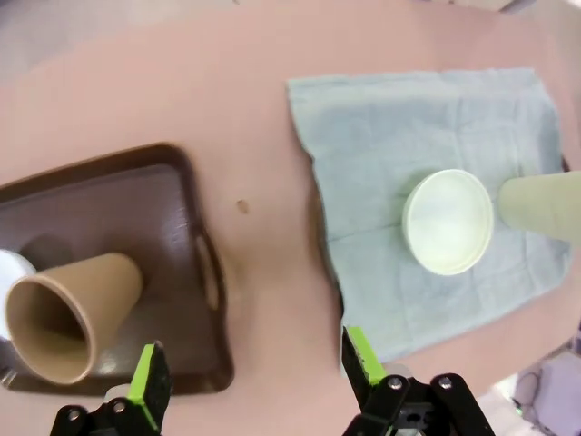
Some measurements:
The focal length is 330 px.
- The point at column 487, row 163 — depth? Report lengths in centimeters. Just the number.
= 36.8
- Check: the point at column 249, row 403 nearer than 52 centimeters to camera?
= Yes.
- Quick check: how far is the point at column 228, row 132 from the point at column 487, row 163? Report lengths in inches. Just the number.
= 12.9
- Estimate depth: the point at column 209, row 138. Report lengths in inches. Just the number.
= 13.5
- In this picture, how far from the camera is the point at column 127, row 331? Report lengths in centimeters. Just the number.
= 35.4
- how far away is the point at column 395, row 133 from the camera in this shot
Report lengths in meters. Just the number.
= 0.350
